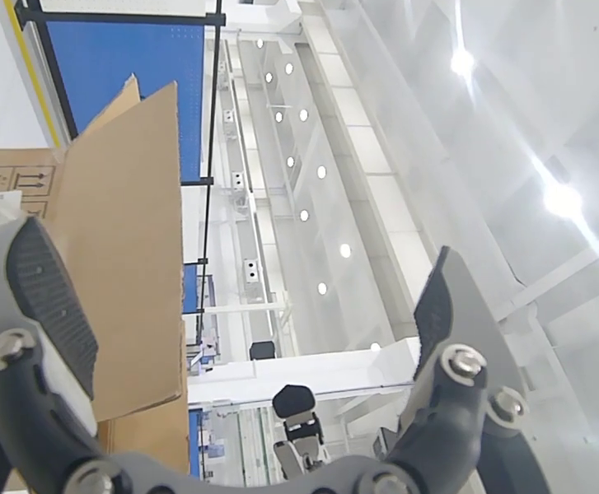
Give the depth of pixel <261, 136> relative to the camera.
7799 mm
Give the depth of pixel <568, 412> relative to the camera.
4151 mm
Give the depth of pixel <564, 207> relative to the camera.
4003 mm
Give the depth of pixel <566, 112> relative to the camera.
3888 mm
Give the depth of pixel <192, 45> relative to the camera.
2265 mm
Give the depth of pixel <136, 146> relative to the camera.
260 mm
